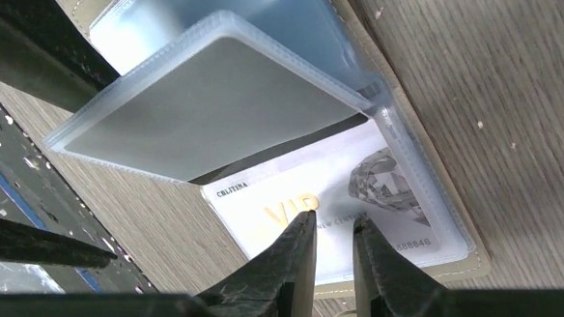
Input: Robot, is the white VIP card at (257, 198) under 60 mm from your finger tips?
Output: yes
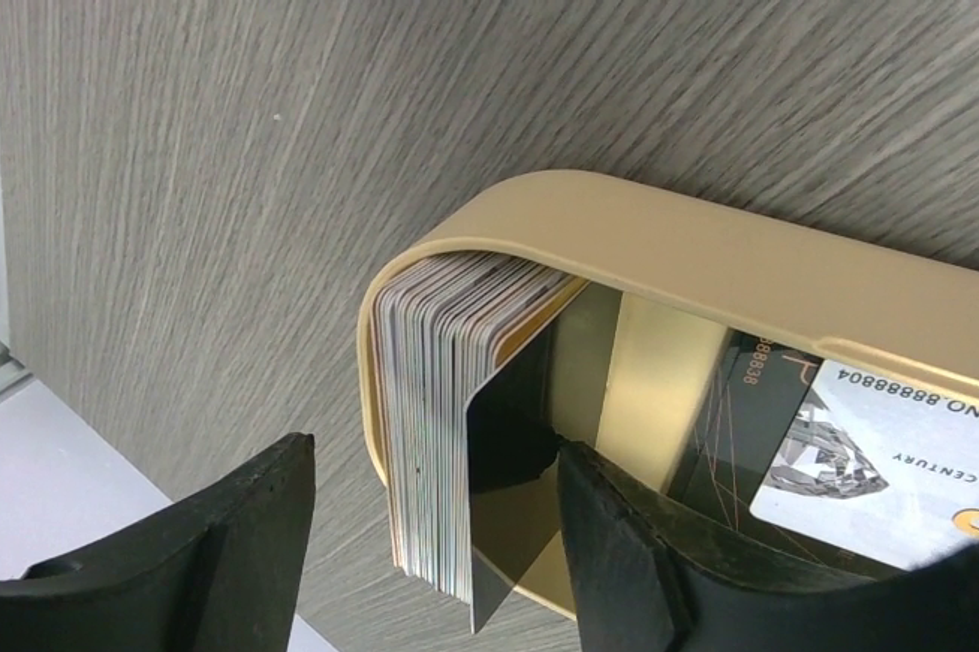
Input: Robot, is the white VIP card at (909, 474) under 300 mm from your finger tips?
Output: yes
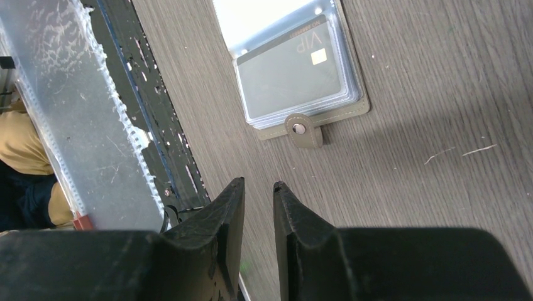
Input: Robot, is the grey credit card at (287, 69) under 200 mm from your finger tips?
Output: yes
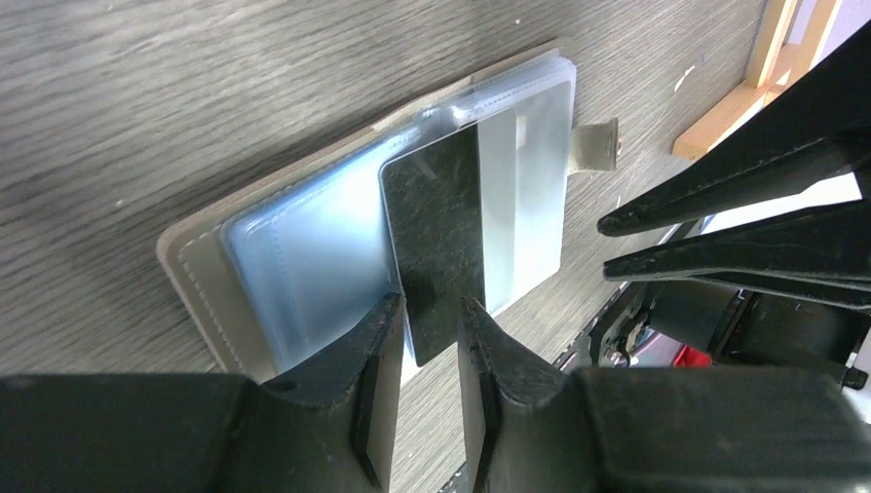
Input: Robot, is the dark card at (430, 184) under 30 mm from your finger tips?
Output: no
